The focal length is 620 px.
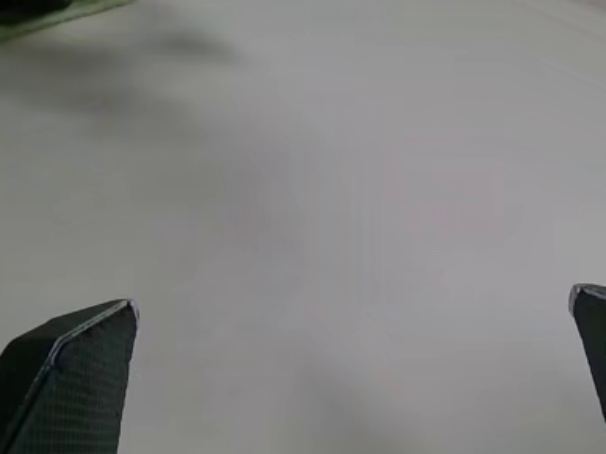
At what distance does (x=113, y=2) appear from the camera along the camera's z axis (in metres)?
0.462

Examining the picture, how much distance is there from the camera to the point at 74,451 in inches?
2.85

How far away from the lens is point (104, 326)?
0.264ft

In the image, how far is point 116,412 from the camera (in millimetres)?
87

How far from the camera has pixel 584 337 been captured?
3.85 inches

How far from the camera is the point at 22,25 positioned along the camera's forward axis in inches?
16.82
